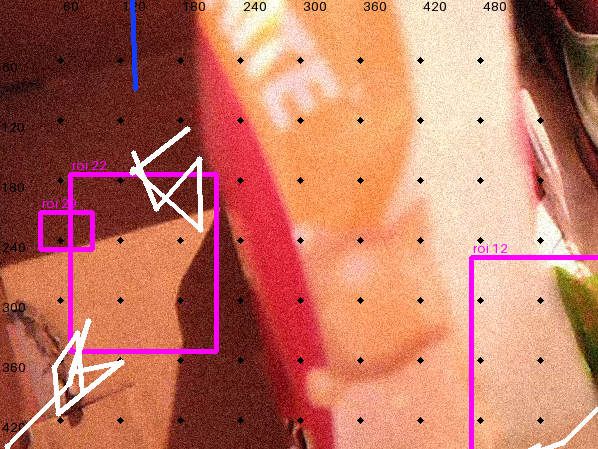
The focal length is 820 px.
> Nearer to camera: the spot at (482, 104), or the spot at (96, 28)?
It looks like the spot at (482, 104) is nearer.
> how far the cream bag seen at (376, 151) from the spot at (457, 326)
Roughly 0.015 metres in a straight line.
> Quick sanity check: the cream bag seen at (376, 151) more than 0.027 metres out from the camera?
yes
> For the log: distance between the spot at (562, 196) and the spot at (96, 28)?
About 0.118 metres.
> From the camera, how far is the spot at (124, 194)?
Around 0.196 metres.
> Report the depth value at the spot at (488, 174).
Looks like 0.062 metres.
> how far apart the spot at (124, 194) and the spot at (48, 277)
Roughly 0.024 metres in a straight line.
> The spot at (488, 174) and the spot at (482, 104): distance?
My estimate is 0.006 metres.
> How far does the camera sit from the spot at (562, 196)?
It's roughly 0.205 metres from the lens.
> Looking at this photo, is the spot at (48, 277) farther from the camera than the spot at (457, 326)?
yes
